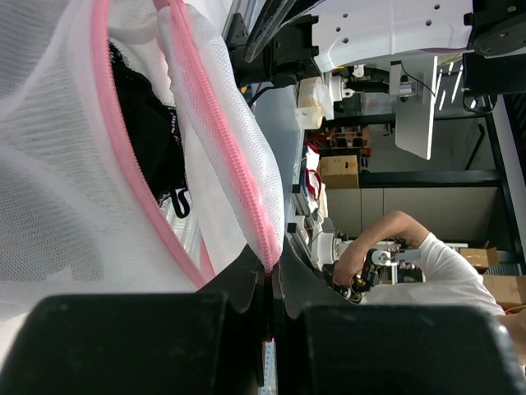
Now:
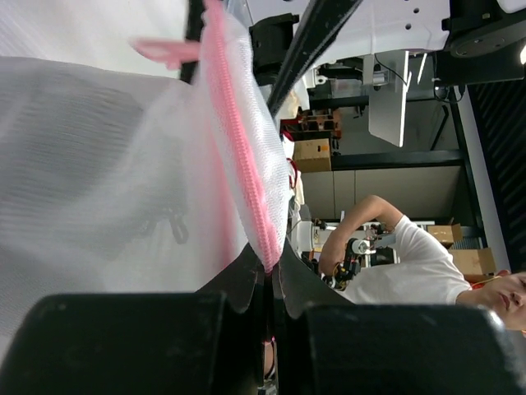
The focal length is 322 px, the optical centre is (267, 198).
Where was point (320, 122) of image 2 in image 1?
[348, 139]
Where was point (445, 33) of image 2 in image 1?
[467, 28]
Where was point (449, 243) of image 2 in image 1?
[483, 268]
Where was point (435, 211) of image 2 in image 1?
[469, 233]
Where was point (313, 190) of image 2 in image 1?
[340, 206]
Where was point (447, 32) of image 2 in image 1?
[470, 27]
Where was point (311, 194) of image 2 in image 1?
[337, 210]
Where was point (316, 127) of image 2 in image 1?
[345, 144]
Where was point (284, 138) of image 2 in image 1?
[309, 150]
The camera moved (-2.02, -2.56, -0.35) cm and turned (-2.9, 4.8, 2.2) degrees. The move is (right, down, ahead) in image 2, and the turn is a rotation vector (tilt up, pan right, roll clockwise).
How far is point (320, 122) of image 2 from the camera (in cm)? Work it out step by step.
In image 1: (348, 139)
Lens distortion: small
Without the rotation = (348, 139) rotated by (2.9, -4.8, -2.2) degrees = (318, 121)
Disparity in x = 318 - 320 = -2 px, too small to triangulate
Estimated depth ≈ 560.0 cm
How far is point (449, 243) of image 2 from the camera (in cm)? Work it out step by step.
In image 1: (483, 268)
Lens distortion: small
Without the rotation = (483, 268) rotated by (2.9, -4.8, -2.2) degrees = (446, 241)
Disparity in x = 446 - 449 = -3 px, too small to triangulate
Estimated depth ≈ 363.7 cm
